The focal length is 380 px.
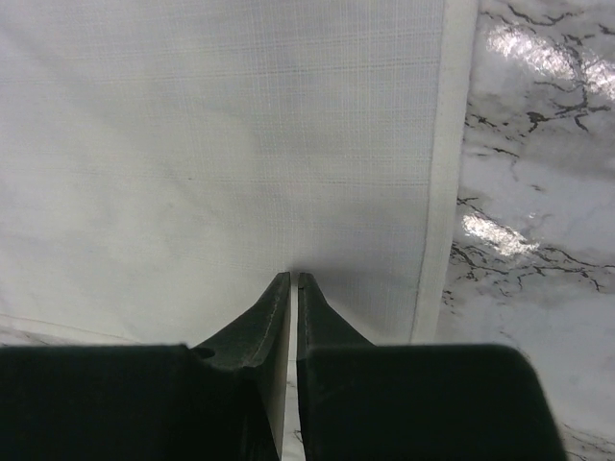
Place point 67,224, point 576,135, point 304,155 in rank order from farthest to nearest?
point 67,224 → point 304,155 → point 576,135

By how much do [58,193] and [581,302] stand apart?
22.1 centimetres

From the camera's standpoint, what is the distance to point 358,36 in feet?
0.370

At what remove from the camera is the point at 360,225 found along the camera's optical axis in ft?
0.458

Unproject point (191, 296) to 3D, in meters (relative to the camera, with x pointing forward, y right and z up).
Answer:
(0.180, -0.057, -0.031)

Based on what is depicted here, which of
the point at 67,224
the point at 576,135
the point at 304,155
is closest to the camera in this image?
the point at 576,135

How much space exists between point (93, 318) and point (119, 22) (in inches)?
6.08

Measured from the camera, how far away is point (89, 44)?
0.138 m

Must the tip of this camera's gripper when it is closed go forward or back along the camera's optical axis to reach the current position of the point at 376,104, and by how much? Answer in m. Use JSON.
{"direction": "back", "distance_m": 0.029}

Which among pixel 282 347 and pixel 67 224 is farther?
pixel 67 224

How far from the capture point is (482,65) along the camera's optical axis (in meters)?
0.107

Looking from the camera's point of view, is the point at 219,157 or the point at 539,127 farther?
the point at 219,157

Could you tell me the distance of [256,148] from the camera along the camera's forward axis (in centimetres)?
13.8

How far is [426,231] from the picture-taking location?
0.440 feet

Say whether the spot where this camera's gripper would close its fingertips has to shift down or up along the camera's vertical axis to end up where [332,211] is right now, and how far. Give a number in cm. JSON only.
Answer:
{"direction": "up", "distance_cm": 2.7}

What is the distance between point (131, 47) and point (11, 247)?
5.52 inches

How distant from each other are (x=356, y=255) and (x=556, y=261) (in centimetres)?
6.8

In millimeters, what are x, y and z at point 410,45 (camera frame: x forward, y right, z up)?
(110, 30, 55)

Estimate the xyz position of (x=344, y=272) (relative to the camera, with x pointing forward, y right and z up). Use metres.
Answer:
(0.151, 0.014, -0.016)

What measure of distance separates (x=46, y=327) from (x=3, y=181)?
0.307 feet

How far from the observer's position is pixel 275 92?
0.127m

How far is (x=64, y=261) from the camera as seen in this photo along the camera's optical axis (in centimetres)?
19.5

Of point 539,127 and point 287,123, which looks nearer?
point 539,127

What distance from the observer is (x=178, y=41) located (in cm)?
12.8

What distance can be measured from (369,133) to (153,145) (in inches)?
3.36

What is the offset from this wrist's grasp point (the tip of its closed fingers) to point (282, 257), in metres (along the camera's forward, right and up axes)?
(0.007, -0.005, 0.009)

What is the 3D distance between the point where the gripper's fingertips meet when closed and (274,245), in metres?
0.017
